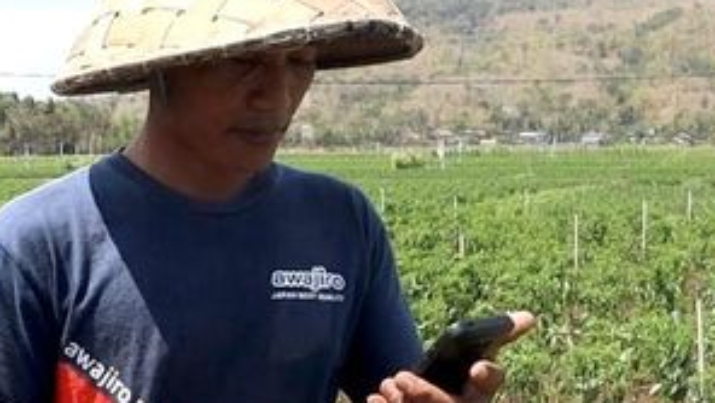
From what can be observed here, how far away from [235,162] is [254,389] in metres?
0.30

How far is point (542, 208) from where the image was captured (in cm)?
2518

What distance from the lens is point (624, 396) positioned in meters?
8.66

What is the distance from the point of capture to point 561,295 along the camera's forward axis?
473 inches

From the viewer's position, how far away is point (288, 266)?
72.5 inches

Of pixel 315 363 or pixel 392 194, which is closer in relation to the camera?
pixel 315 363

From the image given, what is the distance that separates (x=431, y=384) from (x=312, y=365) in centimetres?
20

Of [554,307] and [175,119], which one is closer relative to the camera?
[175,119]

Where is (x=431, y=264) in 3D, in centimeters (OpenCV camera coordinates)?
(68, 58, 1268)

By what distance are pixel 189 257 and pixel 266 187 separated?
169 mm

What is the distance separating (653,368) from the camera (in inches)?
350

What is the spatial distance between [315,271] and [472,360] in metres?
0.26

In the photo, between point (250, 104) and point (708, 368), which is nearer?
point (250, 104)

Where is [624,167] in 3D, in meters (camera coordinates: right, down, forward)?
(9.41, -1.18, 48.71)

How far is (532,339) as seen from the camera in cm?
972

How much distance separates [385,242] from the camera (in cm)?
210

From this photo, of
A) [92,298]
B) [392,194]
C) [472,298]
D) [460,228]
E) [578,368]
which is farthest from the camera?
[392,194]

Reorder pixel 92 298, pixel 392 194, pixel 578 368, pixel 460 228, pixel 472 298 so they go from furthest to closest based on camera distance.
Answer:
1. pixel 392 194
2. pixel 460 228
3. pixel 472 298
4. pixel 578 368
5. pixel 92 298

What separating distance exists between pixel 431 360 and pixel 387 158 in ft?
208

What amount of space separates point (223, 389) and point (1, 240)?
0.35m

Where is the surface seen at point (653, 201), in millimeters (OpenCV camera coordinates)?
(6227, 11, 29055)

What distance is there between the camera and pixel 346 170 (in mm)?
50296

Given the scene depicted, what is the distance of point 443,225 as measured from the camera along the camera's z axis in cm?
1996
